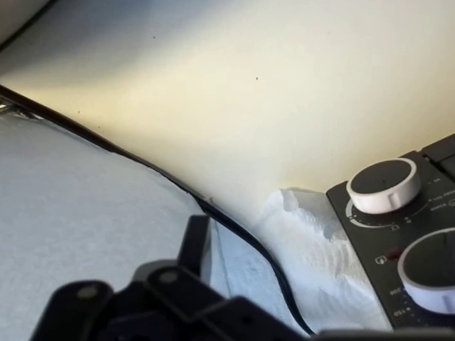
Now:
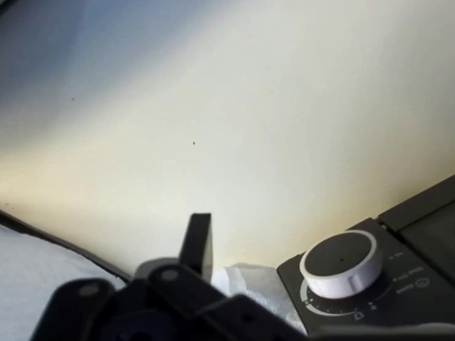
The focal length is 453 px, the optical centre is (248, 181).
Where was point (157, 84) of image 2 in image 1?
[227, 24]
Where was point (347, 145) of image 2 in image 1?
[397, 83]
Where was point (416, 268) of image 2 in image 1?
[451, 191]
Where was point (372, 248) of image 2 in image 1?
[411, 172]
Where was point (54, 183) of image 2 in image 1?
[137, 110]
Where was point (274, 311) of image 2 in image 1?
[322, 228]
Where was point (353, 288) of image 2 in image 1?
[392, 205]
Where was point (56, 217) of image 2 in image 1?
[139, 140]
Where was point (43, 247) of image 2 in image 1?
[129, 164]
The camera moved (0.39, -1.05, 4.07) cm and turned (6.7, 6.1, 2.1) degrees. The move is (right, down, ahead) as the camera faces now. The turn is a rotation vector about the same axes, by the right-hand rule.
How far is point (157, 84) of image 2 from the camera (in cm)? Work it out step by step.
In image 1: (227, 24)
Lens distortion: small
Corrected for the turn = (227, 24) rotated by (-6.7, -6.1, -2.1) degrees = (175, 82)
Disparity in x = 175 − 157 = 18 px
Pixels from centre = 175 − 248 = -73 px
Depth = (focal length × move right − pixels from centre × move ahead) / disparity = (453 × 0.39 − (-73) × 4.07) / 18 = (176.67 − (-297.11)) / 18 = 473.78 / 18 = 26.3 cm
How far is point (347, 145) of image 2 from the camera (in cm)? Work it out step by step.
In image 1: (397, 83)
Lens distortion: small
Corrected for the turn = (397, 83) rotated by (-6.7, -6.1, -2.1) degrees = (340, 135)
Disparity in y = 135 − 145 = -10 px
Pixels from centre = 135 − 181 = -46 px
Depth = (focal length × move down − pixels from centre × move ahead) / disparity = (453 × (-1.05) − (-46) × 4.07) / (-10) = (-475.65 − (-187.22)) / (-10) = -288.43 / (-10) = 28.8 cm
